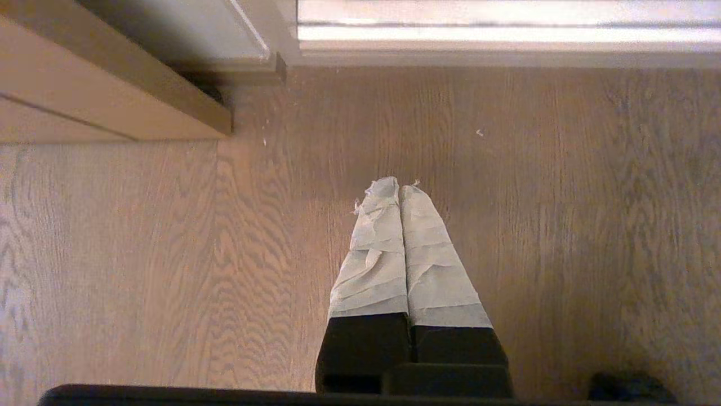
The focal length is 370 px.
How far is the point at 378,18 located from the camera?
22.00 inches

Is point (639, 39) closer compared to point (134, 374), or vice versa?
point (639, 39)

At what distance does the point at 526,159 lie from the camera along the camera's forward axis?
2.015 ft

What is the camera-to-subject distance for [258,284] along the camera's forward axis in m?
0.625

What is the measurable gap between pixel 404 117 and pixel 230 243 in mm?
372

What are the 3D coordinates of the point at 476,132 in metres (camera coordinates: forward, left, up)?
(0.619, -0.195, 0.130)

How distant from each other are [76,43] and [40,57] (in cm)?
3.3

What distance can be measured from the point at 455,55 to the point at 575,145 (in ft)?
0.830

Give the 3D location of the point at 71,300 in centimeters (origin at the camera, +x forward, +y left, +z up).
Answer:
(64.0, 51.6, -16.3)

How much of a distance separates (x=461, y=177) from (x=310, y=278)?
30.8 cm

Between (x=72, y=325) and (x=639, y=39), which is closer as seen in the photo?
(x=639, y=39)

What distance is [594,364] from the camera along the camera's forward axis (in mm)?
594

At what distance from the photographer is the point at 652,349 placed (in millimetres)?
592

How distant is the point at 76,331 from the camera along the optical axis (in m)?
0.639

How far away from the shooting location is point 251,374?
2.038 ft

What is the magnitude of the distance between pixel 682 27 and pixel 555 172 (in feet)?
0.877

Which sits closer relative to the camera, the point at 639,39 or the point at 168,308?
the point at 639,39

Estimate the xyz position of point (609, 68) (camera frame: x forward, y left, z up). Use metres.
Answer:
(0.613, -0.422, 0.240)

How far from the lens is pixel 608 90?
0.613 meters

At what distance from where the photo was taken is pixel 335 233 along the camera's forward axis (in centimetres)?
62.2

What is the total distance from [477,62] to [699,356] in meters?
0.603
